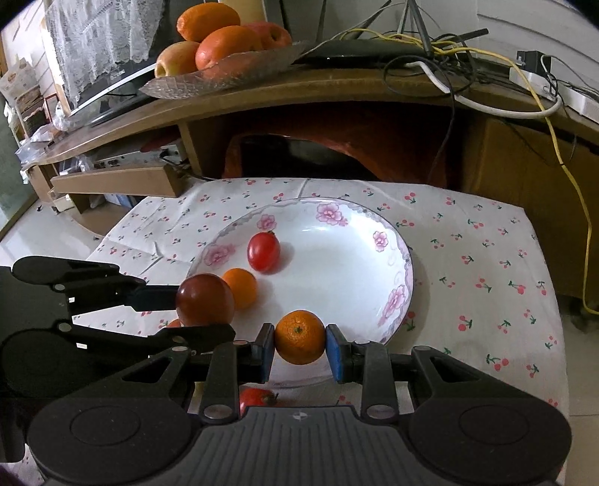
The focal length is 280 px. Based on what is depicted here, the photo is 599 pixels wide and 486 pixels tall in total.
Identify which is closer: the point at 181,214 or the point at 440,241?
the point at 440,241

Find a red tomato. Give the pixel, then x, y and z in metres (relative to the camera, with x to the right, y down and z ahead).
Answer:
[264,251], at (-0.033, -0.010, 0.238)

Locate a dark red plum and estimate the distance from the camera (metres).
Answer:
(205,300), 0.173 metres

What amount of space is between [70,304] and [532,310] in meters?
0.34

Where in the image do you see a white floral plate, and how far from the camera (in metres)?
[337, 269], 0.237 metres

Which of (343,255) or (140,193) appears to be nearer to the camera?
(343,255)

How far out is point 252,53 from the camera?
0.24m

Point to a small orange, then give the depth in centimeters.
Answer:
[241,286], 21.4 centimeters

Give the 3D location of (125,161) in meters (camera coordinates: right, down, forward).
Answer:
(-0.356, -0.205, 0.449)

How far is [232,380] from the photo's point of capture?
0.07m

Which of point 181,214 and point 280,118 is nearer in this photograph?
point 181,214

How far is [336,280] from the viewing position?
23.0 centimetres

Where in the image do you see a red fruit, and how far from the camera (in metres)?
(257, 399), 0.155 metres

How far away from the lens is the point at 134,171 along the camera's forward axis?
15.36 inches

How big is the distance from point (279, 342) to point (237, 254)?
0.14 metres

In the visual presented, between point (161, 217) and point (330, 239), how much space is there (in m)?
0.26

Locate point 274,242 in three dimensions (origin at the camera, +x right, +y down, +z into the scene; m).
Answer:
(-0.024, -0.018, 0.241)

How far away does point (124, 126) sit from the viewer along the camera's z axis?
331 millimetres

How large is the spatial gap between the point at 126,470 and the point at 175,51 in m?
0.42

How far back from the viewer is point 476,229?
24.7 cm

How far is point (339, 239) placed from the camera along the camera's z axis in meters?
0.26

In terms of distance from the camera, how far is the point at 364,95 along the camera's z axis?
0.831 ft
